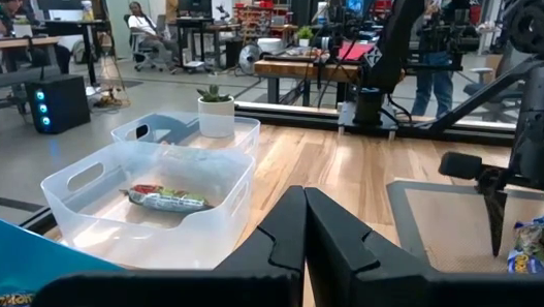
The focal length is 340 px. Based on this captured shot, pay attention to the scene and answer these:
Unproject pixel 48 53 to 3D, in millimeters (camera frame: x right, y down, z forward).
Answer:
(-2123, -950, 3161)

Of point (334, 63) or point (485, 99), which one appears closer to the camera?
point (485, 99)

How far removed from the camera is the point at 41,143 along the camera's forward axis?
2853 millimetres

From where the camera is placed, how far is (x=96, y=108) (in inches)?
144.09

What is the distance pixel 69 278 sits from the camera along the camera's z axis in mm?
34

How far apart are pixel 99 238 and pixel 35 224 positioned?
4.40 inches

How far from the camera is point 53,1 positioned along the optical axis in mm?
3240

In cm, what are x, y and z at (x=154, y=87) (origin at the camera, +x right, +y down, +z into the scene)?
(-149.6, -84.2, 425.8)

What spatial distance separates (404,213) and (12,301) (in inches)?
17.06

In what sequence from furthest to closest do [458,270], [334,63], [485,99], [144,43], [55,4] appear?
1. [144,43]
2. [55,4]
3. [334,63]
4. [485,99]
5. [458,270]

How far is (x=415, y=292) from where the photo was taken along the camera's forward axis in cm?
3.9

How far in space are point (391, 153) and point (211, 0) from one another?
498.4cm

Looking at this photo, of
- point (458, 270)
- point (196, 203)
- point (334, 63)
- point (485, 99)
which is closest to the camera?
point (458, 270)

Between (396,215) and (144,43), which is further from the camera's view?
(144,43)

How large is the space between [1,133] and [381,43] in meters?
3.600

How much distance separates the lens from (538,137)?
1.050 feet

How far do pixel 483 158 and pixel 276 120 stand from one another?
0.438 meters

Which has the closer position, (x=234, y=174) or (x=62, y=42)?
(x=234, y=174)

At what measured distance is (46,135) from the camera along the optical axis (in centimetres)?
300.5

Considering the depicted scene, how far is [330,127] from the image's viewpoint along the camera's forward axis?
2.544 ft

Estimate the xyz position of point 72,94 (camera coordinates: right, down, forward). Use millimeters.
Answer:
(-1882, -557, 3162)

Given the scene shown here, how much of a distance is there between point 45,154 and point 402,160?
9.366 feet

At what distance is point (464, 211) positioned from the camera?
45.2cm
